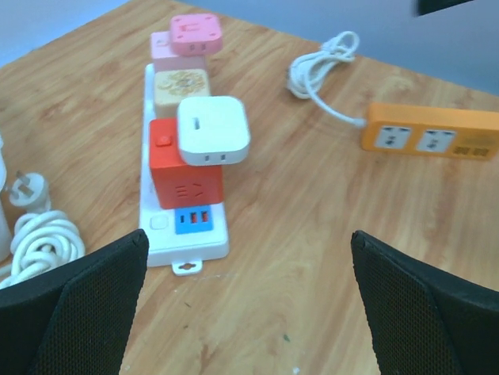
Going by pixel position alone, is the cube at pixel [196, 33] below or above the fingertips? above
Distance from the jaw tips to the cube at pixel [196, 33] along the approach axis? 296 mm
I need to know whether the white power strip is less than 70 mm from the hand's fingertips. no
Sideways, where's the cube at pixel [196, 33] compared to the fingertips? left by 65 mm
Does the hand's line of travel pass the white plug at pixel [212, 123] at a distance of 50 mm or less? no
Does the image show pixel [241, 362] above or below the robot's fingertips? below
